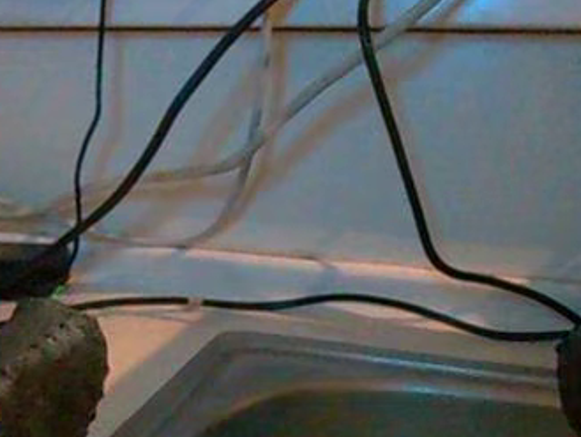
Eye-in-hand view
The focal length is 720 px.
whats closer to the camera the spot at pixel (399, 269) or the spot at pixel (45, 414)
spot at pixel (45, 414)
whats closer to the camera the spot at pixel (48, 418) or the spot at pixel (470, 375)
spot at pixel (48, 418)
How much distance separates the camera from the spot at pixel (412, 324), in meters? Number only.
0.490
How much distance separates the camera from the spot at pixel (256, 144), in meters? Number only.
0.467
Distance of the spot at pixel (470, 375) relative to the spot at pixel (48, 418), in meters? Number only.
0.376
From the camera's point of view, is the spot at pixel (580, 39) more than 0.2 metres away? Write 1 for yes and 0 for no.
1
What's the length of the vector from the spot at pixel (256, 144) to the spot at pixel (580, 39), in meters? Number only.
0.206
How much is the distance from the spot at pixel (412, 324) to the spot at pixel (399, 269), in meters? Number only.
0.039
